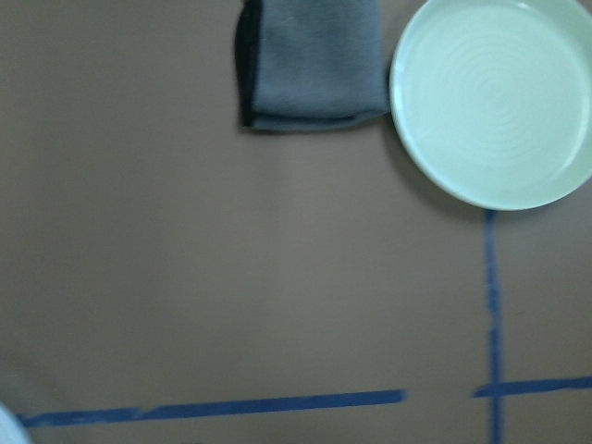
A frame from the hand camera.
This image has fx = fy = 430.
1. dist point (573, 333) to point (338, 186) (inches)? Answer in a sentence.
My estimate is 8.8 inches.
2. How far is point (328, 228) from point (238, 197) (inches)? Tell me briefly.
Just about 2.9 inches.
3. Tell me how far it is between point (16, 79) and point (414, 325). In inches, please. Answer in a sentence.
It comes to 14.2 inches.
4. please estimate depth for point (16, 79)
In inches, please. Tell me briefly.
About 12.8 inches.
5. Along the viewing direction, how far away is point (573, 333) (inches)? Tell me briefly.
13.5 inches.
